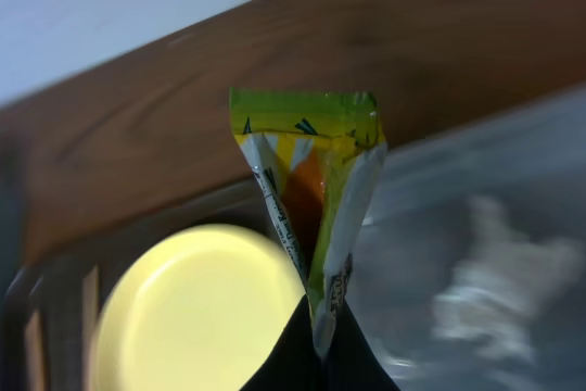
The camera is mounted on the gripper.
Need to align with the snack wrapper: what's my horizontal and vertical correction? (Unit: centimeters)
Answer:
left: 0.2, up: 5.1
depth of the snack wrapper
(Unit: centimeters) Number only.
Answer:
7.7
